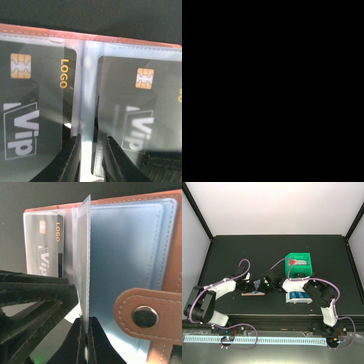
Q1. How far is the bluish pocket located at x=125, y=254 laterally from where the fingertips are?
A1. Close to 2.3 cm to the right.

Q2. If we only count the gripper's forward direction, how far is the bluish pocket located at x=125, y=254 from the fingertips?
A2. About 1.6 cm.

